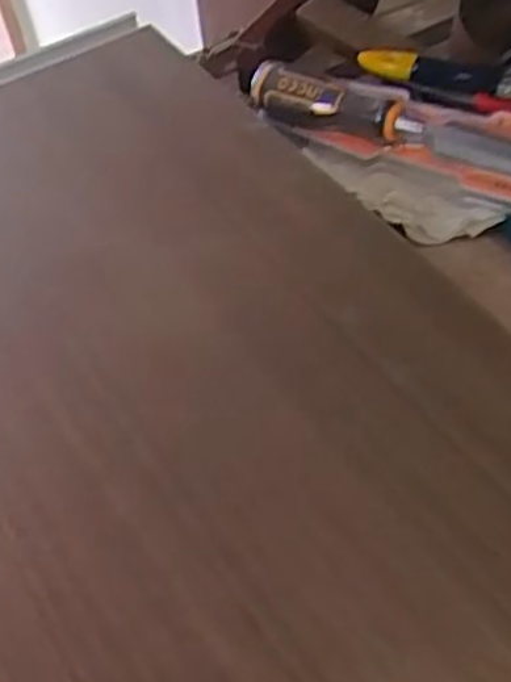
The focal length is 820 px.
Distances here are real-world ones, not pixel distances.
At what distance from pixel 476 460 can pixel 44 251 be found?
0.334m

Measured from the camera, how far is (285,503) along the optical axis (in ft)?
1.406

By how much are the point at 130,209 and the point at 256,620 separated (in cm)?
33.3

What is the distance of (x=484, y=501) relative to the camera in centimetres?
41.6

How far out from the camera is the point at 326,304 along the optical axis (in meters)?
0.518

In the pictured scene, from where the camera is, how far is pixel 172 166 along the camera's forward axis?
2.111 ft

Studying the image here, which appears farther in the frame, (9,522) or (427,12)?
(427,12)

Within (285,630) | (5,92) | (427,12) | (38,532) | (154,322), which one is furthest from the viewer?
(427,12)

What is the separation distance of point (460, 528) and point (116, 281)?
285 millimetres

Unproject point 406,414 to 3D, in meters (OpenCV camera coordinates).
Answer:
(0.084, 0.041, 0.454)

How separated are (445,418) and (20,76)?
518 mm

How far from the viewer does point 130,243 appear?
58.9cm

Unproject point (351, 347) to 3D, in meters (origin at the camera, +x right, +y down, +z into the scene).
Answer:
(0.058, 0.004, 0.490)

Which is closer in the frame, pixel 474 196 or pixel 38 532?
pixel 38 532

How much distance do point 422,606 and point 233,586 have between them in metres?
0.093

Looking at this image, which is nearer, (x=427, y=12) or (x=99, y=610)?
(x=99, y=610)

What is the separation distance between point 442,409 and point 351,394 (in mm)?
51

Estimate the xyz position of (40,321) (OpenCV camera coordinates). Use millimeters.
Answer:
(-141, -13, 545)

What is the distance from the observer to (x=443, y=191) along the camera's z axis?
0.603m

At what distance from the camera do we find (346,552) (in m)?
0.406

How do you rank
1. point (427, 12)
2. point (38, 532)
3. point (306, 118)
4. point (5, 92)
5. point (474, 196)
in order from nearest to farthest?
point (38, 532) → point (474, 196) → point (306, 118) → point (5, 92) → point (427, 12)

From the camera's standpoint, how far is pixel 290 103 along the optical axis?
0.660 meters

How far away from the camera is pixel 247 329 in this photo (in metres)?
0.513
